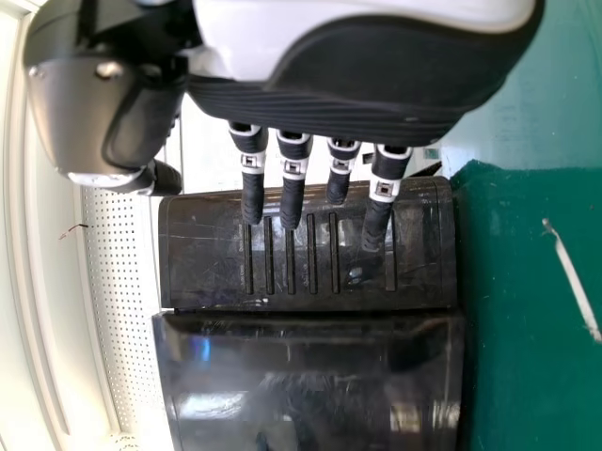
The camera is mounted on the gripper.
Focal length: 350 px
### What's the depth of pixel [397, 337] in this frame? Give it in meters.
0.243 m, roughly.

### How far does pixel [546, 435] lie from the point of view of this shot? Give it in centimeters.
Maybe 12.6 cm.

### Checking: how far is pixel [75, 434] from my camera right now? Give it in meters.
Approximately 0.509 m.

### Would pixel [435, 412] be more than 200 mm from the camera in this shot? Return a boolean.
true

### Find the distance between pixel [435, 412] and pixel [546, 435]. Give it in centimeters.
I get 12.5 cm.

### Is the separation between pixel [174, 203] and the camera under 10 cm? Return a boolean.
false

